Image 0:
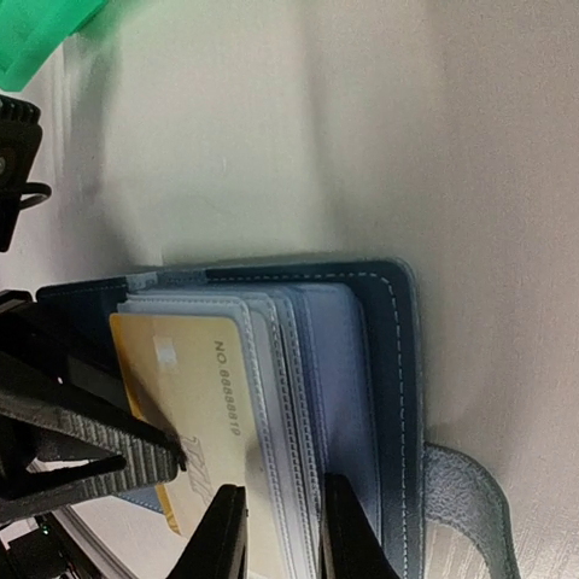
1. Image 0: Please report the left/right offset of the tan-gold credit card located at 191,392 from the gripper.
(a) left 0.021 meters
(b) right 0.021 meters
a
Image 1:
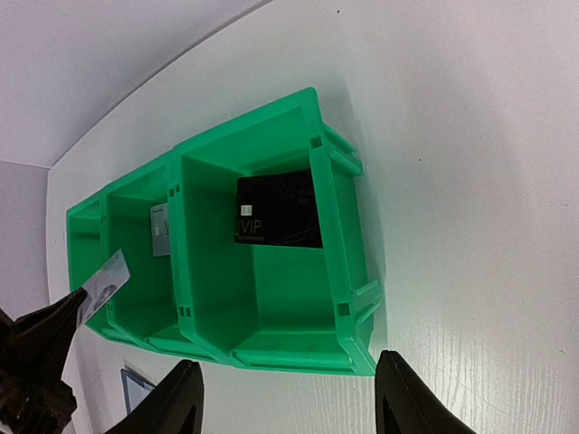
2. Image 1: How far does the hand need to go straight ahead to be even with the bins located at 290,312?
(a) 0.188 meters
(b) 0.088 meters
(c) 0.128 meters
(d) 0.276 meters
c
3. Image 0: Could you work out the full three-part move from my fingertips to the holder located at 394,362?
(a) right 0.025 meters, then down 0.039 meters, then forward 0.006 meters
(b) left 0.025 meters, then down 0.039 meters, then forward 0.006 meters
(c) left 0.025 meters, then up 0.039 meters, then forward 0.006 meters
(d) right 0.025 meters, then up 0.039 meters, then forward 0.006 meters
d
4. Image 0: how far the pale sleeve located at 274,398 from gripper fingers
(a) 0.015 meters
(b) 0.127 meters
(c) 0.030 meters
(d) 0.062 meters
c
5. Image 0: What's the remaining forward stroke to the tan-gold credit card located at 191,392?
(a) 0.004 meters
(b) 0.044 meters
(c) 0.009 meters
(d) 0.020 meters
d
